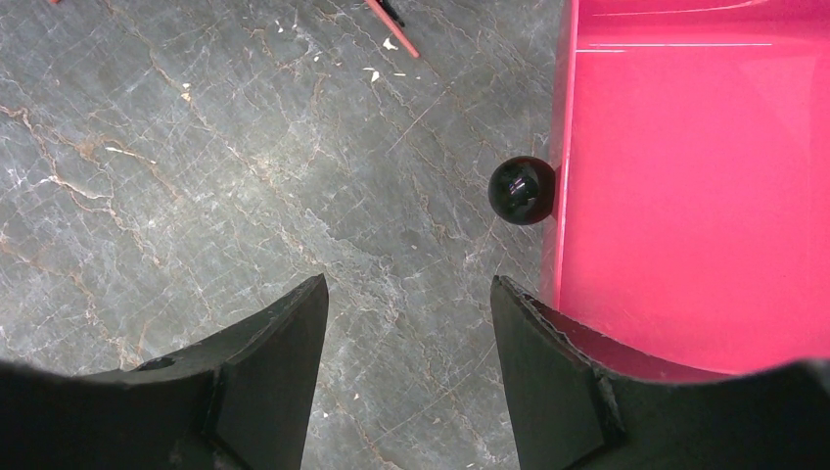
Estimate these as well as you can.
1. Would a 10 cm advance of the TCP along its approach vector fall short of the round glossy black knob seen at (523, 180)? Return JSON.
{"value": false}
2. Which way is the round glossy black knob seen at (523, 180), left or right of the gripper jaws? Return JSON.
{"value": "right"}
